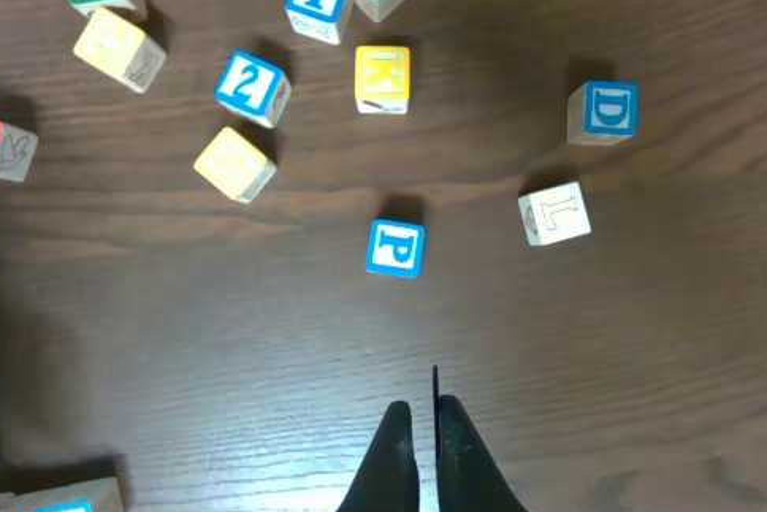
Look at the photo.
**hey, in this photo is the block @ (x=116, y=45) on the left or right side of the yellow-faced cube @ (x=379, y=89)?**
Left.

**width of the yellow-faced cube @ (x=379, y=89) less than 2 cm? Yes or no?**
No.

